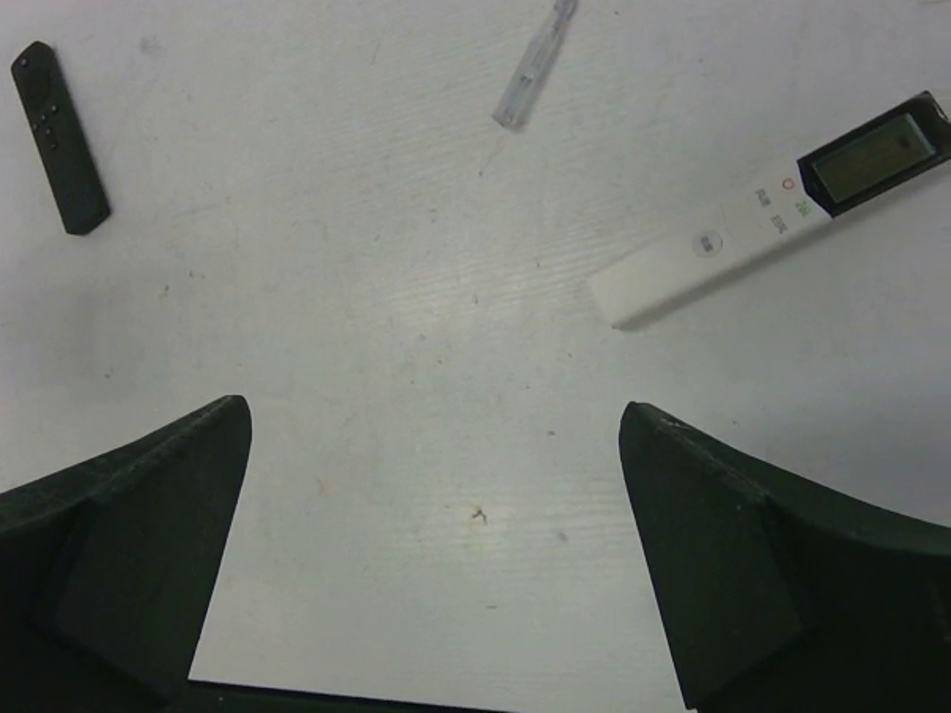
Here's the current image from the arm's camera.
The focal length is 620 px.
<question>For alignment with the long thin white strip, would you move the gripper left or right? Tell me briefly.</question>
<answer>The long thin white strip? right.</answer>
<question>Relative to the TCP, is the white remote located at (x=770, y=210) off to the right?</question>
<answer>Yes.</answer>
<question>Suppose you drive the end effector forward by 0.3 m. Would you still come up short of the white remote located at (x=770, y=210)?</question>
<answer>No.</answer>
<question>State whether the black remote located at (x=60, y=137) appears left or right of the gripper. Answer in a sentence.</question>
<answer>I'm going with left.</answer>
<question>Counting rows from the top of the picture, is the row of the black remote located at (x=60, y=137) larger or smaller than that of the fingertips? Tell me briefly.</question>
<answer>The row number is smaller for the black remote located at (x=60, y=137).</answer>
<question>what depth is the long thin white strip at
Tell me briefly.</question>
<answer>0.320 m.</answer>
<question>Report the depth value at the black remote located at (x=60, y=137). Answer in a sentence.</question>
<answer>I'd say 0.447 m.</answer>
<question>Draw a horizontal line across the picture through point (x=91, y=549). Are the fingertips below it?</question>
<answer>No.</answer>
